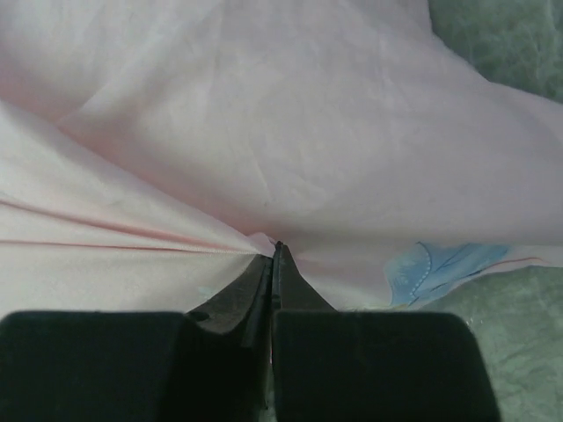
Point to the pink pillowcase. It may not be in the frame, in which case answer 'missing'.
(264, 114)
